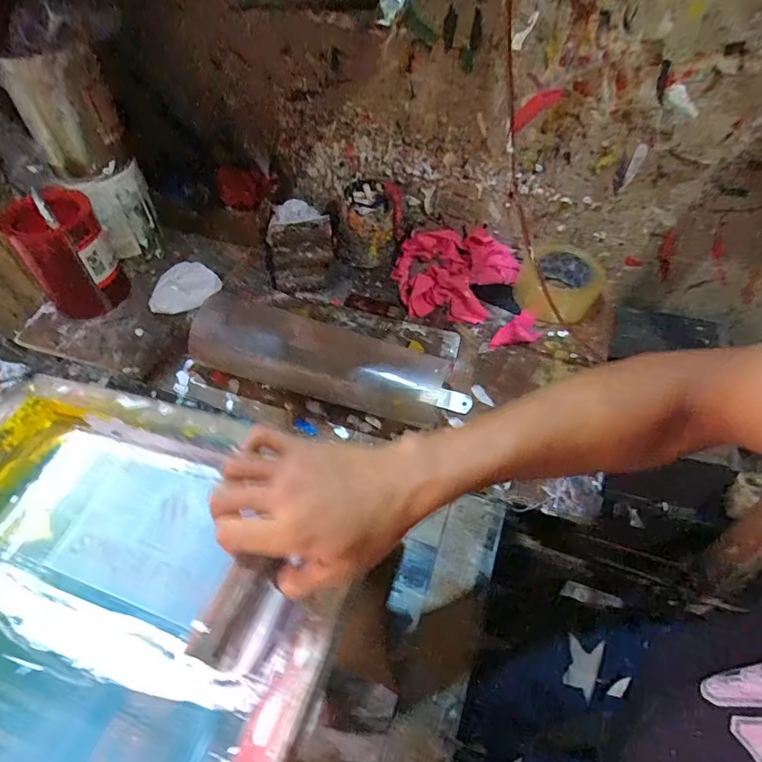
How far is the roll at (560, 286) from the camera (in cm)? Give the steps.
Endpoints: (514, 287), (605, 287)
Physical span ≈ 13.3 cm
Apparent span = 605 - 514 = 91 px
Focal length ≈ 470 px
Depth = focal length · physical span / apparent span = 470 · 13.3 / 91 = 68.7 cm
